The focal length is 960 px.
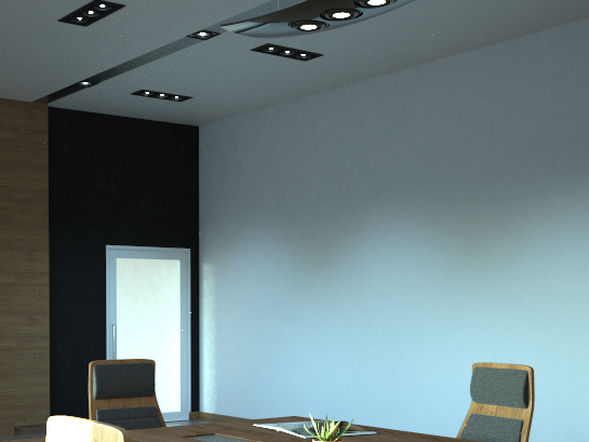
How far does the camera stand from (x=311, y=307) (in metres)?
10.4

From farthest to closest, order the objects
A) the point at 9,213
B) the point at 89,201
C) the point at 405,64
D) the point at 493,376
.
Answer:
the point at 89,201, the point at 9,213, the point at 405,64, the point at 493,376

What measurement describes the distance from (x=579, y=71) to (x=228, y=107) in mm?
4333

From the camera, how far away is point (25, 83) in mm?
9860

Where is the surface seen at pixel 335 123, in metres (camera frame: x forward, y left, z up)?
(10.31, -0.42, 1.01)

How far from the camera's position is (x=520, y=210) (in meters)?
8.45

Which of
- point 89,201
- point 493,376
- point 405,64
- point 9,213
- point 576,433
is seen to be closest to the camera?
point 493,376

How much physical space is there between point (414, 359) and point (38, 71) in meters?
4.59

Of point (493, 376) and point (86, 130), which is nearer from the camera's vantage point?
point (493, 376)

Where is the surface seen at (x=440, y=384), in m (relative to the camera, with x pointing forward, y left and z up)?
(8.97, -1.36, -1.53)

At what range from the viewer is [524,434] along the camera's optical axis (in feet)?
14.9

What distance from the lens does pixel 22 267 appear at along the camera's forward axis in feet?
34.3

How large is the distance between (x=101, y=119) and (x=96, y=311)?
2270 mm

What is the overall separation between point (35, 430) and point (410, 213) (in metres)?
4.81

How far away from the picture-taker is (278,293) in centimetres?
1087

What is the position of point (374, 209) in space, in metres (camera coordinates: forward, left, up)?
(9.79, -0.79, 0.11)

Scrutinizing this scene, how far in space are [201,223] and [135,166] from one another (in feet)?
3.70

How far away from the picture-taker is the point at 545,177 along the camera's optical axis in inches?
326

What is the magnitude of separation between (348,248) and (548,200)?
2.42 meters

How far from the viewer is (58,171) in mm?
10954

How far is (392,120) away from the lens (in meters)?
9.68
